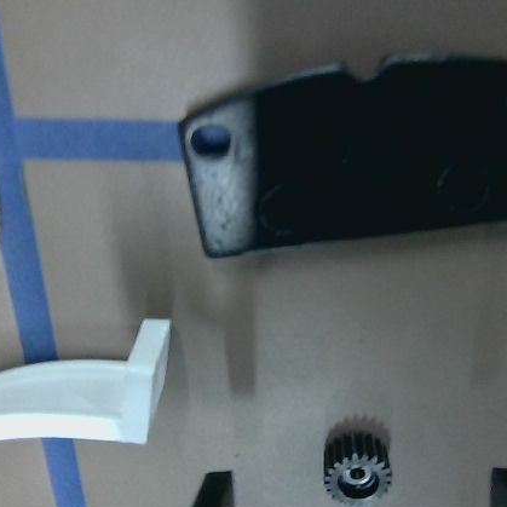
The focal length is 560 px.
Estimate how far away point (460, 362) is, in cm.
17.0
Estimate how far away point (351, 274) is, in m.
0.158
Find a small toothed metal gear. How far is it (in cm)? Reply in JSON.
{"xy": [358, 460], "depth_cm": 17.4}
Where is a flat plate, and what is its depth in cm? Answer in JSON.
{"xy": [368, 150], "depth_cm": 13.4}
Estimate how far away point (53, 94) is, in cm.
13.6
